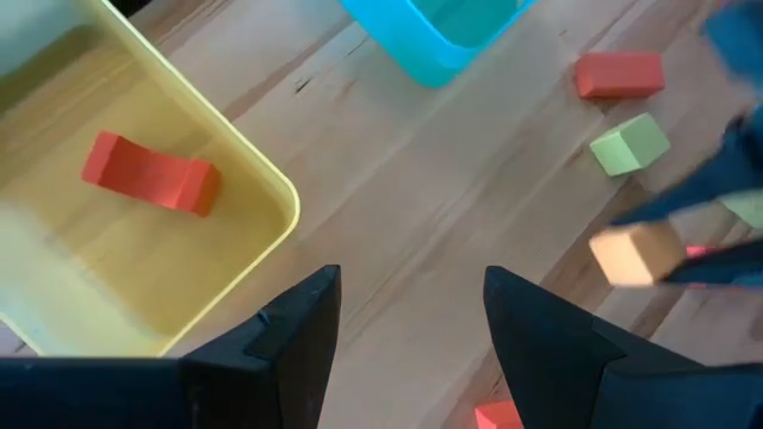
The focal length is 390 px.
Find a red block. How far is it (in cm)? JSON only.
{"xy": [173, 182], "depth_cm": 21.7}
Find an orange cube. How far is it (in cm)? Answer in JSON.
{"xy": [639, 252], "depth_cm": 21.8}
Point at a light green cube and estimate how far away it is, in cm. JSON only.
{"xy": [634, 143], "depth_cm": 26.1}
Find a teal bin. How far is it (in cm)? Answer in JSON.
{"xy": [433, 33], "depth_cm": 20.9}
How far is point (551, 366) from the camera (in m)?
0.074
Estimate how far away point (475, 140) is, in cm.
27.5
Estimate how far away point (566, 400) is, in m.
0.069
